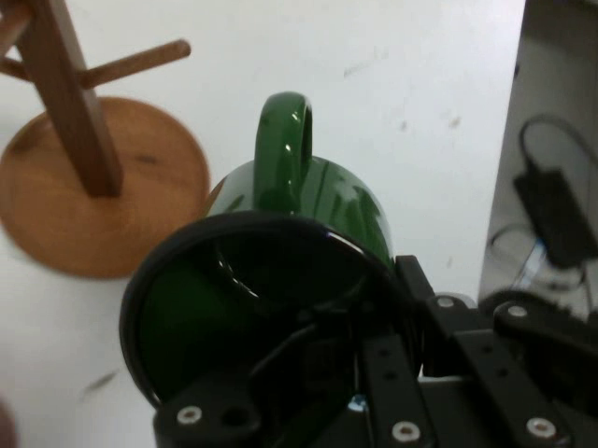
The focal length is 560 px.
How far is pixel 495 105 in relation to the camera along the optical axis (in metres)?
0.516

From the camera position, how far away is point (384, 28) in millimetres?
531

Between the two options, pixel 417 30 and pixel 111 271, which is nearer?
pixel 111 271

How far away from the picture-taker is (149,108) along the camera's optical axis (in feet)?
1.494

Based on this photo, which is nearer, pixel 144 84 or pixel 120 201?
pixel 120 201

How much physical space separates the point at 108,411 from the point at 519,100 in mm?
1707

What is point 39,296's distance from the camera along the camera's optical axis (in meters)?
0.381

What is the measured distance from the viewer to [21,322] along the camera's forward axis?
37.2cm

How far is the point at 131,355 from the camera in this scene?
164 millimetres

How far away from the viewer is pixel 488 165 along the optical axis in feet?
1.603

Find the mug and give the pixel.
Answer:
(280, 279)

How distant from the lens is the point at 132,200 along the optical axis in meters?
0.407

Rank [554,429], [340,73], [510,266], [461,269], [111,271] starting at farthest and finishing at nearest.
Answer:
[510,266]
[340,73]
[461,269]
[111,271]
[554,429]

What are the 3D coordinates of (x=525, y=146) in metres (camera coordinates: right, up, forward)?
(0.678, 0.232, 1.710)

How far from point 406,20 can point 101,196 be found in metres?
0.330

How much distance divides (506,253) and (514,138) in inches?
15.07

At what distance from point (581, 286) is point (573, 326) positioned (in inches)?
62.36

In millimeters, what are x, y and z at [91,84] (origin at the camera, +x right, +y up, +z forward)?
(-106, 70, 289)
